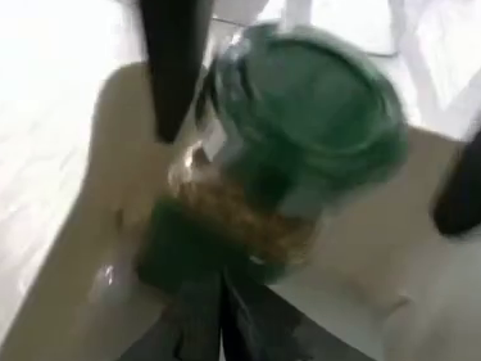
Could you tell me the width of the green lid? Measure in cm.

about 4.1 centimeters

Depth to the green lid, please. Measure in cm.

about 8.9 centimeters

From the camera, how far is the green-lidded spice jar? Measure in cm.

about 8.4 centimeters

